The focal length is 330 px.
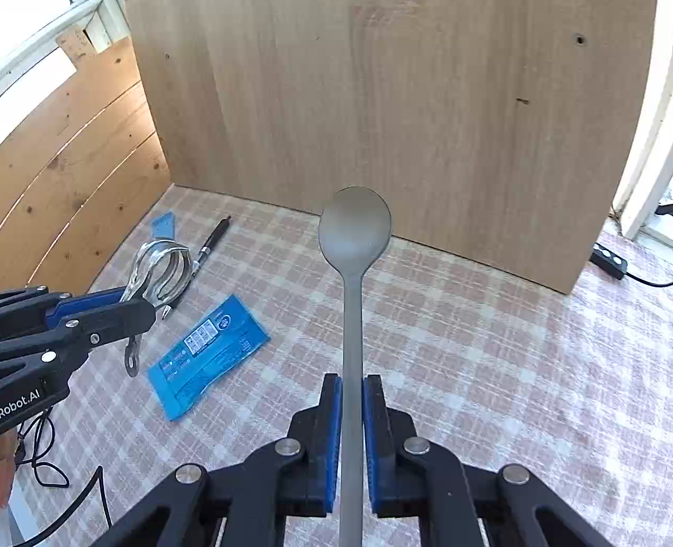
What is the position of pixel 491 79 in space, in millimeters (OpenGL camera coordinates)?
(96, 127, -165)

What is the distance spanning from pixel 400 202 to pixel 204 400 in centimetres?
23.6

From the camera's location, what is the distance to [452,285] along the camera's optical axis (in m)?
0.25

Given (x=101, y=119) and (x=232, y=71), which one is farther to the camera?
(x=101, y=119)

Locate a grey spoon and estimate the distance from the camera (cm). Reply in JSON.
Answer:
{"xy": [355, 232], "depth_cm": 13.7}

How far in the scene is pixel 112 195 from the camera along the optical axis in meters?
0.38

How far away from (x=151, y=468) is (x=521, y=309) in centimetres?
34.0

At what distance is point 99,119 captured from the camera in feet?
1.07

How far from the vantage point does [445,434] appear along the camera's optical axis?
0.620 feet

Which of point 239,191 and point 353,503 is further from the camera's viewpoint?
point 239,191

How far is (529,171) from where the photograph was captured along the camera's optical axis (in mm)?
191

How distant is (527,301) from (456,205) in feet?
0.32

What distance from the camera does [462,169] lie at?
0.22 metres

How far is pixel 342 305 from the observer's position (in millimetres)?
265

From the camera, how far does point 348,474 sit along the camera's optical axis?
0.10 meters

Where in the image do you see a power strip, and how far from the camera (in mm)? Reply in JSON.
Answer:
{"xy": [610, 261], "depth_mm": 218}

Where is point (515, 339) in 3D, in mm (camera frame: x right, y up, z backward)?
(135, -48, -215)

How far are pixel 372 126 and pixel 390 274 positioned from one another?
12.3 centimetres

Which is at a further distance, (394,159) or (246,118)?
(246,118)
